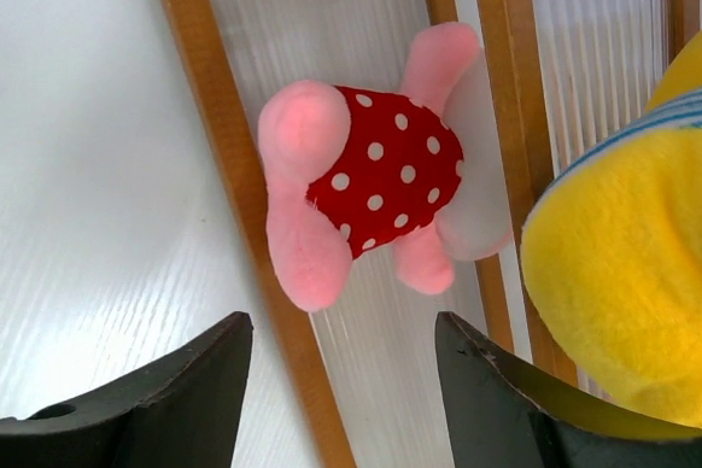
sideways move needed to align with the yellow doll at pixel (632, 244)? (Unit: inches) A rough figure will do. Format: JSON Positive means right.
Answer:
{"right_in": 3}
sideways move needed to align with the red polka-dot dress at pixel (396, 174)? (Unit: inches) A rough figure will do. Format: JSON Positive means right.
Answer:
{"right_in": 1}
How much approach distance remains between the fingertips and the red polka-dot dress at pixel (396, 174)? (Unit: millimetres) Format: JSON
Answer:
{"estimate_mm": 84}
